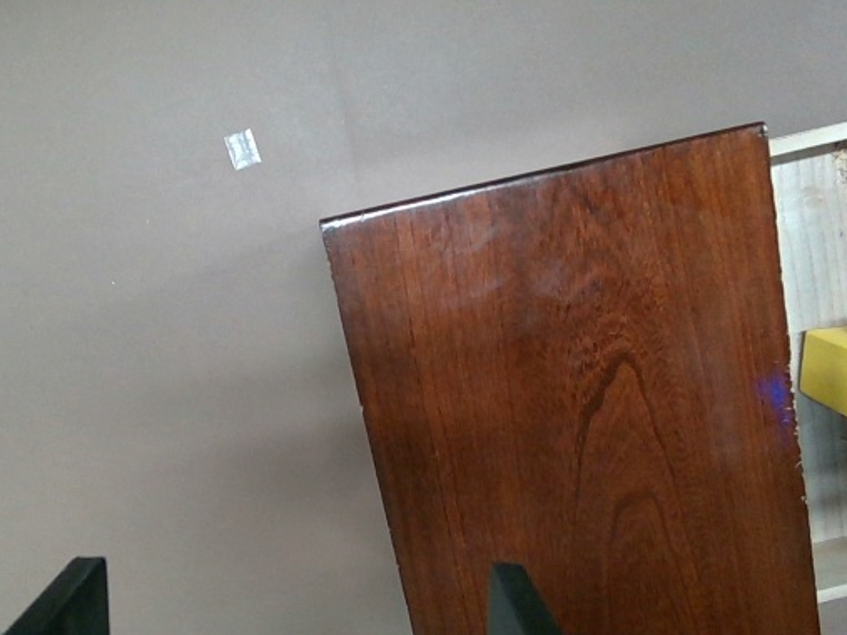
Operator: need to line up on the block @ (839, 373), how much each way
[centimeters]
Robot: right 34.8 cm, then up 1.0 cm
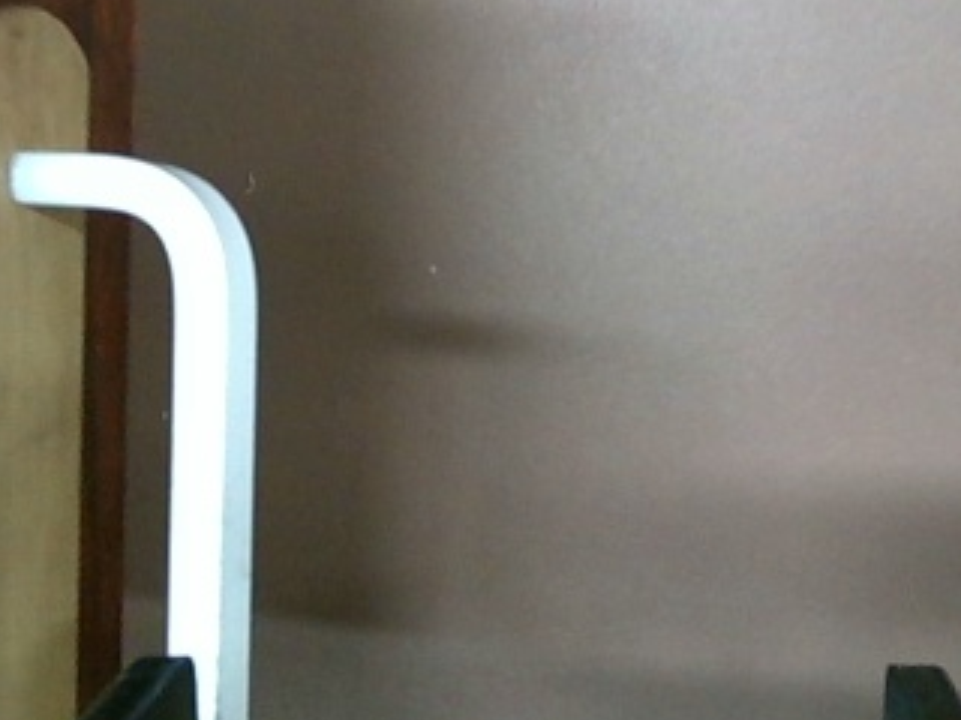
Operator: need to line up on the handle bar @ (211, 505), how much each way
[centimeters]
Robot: left 4.6 cm, then up 2.7 cm
